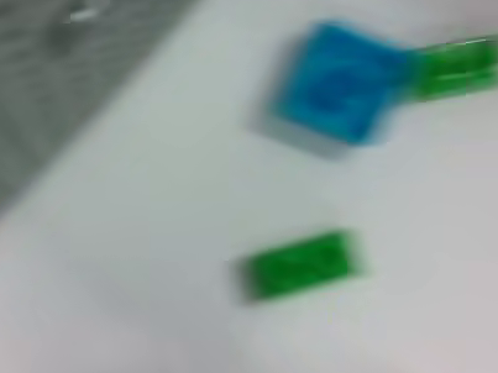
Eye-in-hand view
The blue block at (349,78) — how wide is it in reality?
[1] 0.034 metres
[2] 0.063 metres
1

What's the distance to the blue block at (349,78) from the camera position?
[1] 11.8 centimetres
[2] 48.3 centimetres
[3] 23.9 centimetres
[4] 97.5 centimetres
3

